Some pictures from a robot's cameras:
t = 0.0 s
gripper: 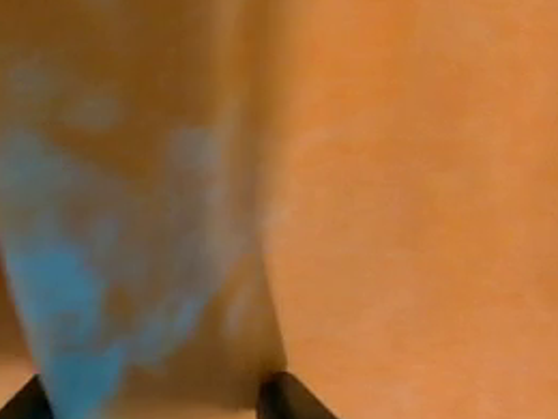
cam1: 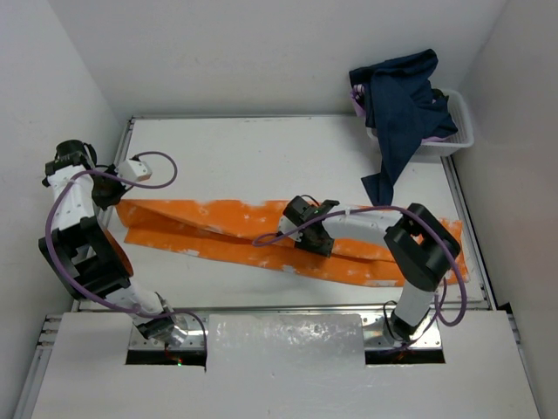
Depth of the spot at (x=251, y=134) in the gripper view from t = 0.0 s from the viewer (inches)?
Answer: approximately 4.6 in
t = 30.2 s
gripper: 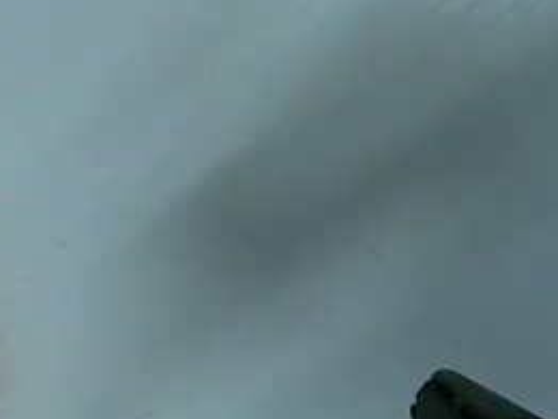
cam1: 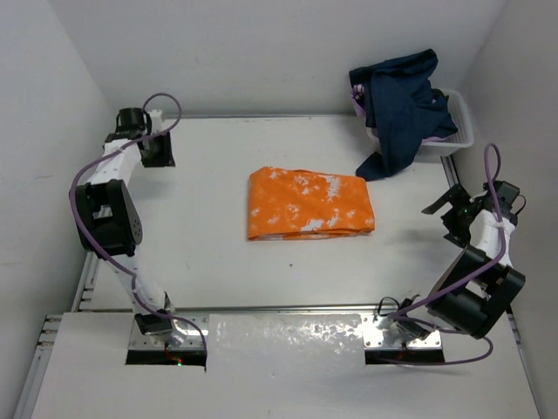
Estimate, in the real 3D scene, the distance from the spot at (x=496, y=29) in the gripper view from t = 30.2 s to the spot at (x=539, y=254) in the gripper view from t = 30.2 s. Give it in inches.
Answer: approximately 2.1 in
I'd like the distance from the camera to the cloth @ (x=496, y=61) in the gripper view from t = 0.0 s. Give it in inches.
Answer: approximately 4.8 in
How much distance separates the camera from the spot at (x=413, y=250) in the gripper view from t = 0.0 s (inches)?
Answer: approximately 5.5 in
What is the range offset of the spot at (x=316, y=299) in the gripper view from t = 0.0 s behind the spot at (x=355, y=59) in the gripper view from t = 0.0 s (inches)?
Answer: approximately 0.9 in
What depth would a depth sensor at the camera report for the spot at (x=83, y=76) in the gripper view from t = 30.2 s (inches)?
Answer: approximately 9.2 in
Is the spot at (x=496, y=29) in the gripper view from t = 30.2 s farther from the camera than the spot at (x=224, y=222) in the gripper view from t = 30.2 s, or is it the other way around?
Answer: the spot at (x=224, y=222) in the gripper view from t = 30.2 s
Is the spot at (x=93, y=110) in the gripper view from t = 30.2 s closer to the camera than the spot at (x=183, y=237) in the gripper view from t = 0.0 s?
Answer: no
